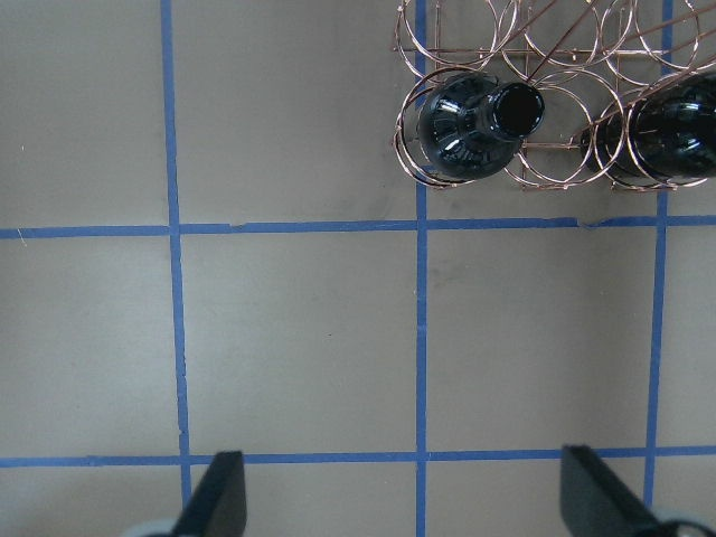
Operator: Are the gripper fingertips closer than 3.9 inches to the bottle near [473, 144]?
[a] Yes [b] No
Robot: [b]
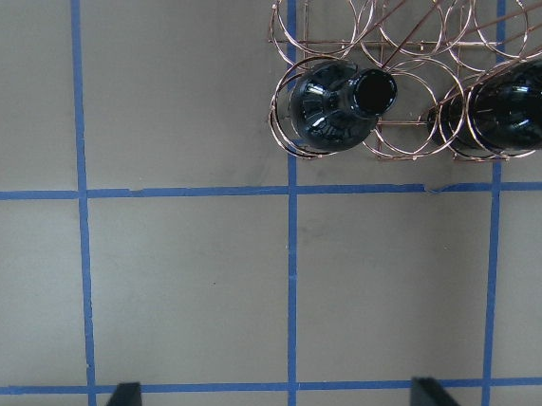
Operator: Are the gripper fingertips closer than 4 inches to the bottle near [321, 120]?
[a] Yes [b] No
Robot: [b]
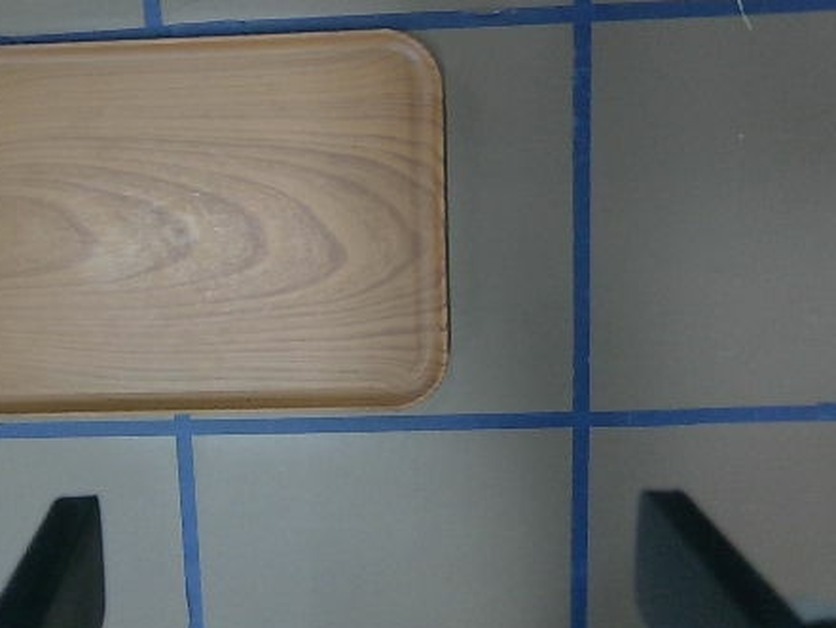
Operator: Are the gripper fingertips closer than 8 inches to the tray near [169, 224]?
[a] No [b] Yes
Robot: [a]
